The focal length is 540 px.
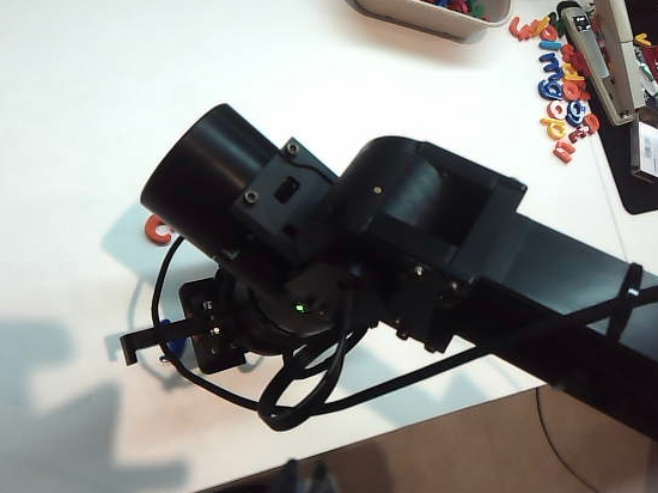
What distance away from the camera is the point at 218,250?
24.1 centimetres

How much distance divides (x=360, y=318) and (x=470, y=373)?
13.66 inches

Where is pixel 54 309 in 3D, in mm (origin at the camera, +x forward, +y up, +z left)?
(396, -45, 194)

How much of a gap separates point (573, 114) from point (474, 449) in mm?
973

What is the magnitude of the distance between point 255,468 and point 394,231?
306 mm

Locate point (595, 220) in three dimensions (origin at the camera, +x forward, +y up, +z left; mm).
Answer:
(614, 30, -306)

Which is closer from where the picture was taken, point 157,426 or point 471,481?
point 157,426

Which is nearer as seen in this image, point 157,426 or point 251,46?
point 157,426

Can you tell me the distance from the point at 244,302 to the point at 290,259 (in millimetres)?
96

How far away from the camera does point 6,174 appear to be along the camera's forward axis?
40.9 centimetres

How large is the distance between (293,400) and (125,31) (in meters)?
0.336

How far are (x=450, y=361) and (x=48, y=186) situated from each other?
34.3 centimetres

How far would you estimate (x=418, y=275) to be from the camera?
0.172 metres

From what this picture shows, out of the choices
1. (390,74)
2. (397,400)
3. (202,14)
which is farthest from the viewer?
(390,74)

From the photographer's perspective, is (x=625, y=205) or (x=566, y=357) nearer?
(x=566, y=357)

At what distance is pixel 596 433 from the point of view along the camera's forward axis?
1.492m

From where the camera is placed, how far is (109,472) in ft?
1.247

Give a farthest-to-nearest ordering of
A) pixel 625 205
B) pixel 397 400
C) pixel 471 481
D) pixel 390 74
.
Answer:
pixel 471 481
pixel 625 205
pixel 390 74
pixel 397 400

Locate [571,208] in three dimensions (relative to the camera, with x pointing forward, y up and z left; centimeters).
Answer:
(60.6, 4.3, -27.4)

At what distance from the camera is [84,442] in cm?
38.0

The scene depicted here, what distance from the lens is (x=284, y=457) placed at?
0.423m

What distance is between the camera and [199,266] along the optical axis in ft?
1.441

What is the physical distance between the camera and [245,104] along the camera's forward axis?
19.42 inches
